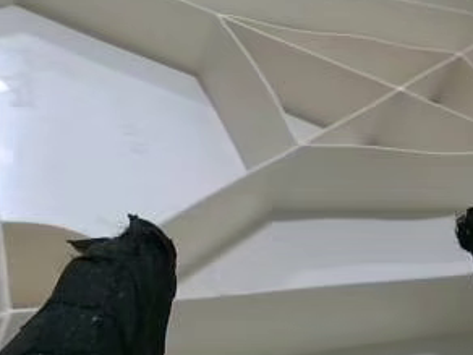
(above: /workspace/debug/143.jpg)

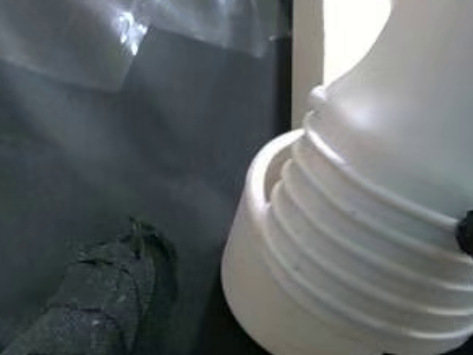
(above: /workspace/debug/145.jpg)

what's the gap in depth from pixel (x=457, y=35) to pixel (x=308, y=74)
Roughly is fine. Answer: 4 in
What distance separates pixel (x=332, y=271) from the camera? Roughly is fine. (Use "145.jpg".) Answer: 5 in
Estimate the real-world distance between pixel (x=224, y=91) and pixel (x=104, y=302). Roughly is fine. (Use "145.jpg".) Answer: 5 in
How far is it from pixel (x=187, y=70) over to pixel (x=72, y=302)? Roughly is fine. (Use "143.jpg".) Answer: 10 in
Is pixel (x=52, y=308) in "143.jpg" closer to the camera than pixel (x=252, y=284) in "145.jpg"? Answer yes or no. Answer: Yes
